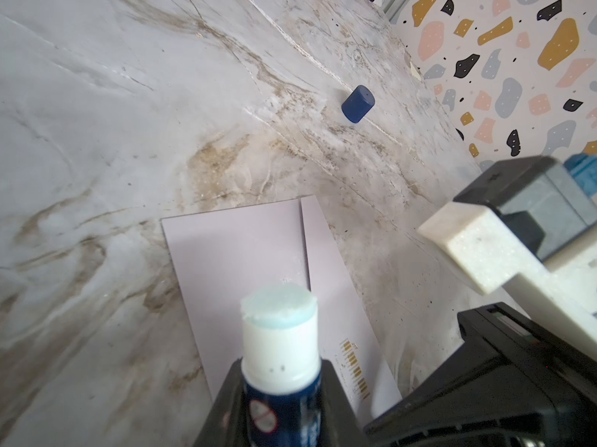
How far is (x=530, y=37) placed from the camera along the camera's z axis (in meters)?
0.460

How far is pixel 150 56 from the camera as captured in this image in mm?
165

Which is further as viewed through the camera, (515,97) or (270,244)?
(515,97)

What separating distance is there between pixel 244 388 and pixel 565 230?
120mm

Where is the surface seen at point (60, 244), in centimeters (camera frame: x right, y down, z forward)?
(-9.9, 0.8, 9.8)

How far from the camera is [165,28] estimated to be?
0.603 ft

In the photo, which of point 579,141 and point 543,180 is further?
point 579,141

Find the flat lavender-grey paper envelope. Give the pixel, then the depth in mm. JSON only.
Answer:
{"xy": [242, 252], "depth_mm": 143}

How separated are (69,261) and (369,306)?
0.172m

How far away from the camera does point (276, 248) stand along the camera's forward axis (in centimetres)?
15.7

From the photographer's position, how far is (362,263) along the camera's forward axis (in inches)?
7.72

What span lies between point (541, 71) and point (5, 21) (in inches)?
26.08

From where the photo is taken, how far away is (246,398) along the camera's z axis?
0.070 m

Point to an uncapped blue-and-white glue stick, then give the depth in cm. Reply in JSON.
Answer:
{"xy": [278, 348], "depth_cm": 6.4}

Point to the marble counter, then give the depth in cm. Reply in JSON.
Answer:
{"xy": [87, 116], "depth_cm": 12.6}

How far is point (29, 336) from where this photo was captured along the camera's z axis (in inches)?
3.25

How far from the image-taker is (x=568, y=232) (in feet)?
0.303

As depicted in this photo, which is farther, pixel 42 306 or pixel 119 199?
pixel 119 199

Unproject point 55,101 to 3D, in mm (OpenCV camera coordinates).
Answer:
(-121, -57, 121)

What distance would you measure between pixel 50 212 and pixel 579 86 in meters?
0.670
